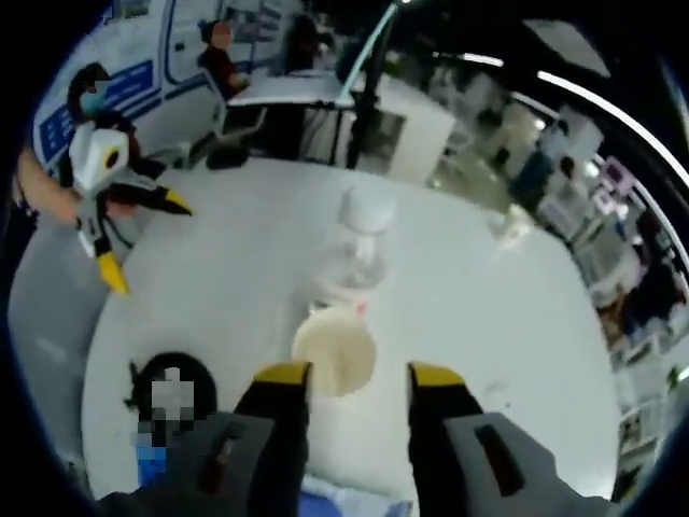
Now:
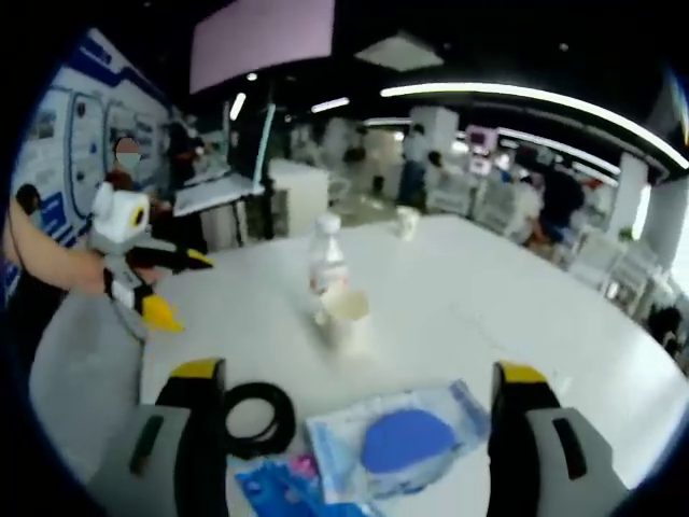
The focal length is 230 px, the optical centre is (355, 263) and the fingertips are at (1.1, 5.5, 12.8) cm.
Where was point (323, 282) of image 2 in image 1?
[325, 297]
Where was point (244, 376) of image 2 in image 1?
[189, 344]
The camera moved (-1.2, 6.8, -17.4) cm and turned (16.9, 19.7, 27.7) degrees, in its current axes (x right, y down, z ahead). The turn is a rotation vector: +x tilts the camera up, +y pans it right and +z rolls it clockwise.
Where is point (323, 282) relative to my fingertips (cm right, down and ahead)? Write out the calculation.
In image 1: (325, 297)
Lens distortion: small
With the camera's turn undone = (325, 297) rotated by (-16.9, -19.7, -27.7) degrees = (275, 412)
Parallax in y = 412 − 282 = 130 px
Pixels from centre = 412 − 263 = 149 px
Depth = (focal length × move down − pixels from centre × move ahead) / parallax = (230 × 6.8 − 149 × (-17.4)) / 130 = (1564 − (-2592.6)) / 130 = 4156.6 / 130 = 32.0 cm
Right of the camera ≈ -4.5 cm
Down from the camera ≈ 2.8 cm
From the fingertips = (right, down, depth) − fingertips = (-4.5, 2.8, 32.0) − (1.1, 5.5, 12.8) = (-5.6, -2.7, 19.2) cm
Between the fingers? no
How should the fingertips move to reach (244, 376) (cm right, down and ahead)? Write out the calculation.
In image 1: (189, 344)
Lens distortion: too large to triangulate
Depth by eye ≈ 26.4 cm
Right of the camera ≈ -15.4 cm
Down from the camera ≈ 15.8 cm
From the fingertips = (right, down, depth) − fingertips = (-15.4, 15.8, 26.4) − (1.1, 5.5, 12.8) = (-16.5, 10.3, 13.6) cm
Between the fingers? no
